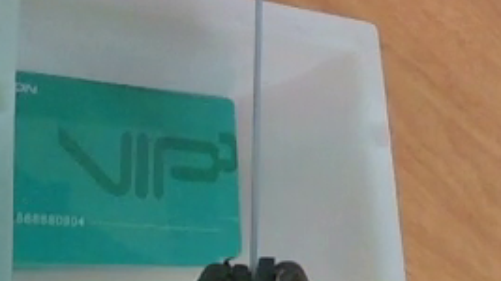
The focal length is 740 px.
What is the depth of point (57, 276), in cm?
21.8
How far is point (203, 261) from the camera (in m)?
0.232
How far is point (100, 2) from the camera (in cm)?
17.3
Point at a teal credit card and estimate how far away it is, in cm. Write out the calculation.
Position in the image: (126, 167)
Opposite edges: (127, 87), (127, 263)
Apparent size = 263 - 87 = 176 px
Real size ≈ 5.4 cm
Distance from the camera = focal length × real size / apparent size = 740 × 5.4 / 176 = 22.7 cm
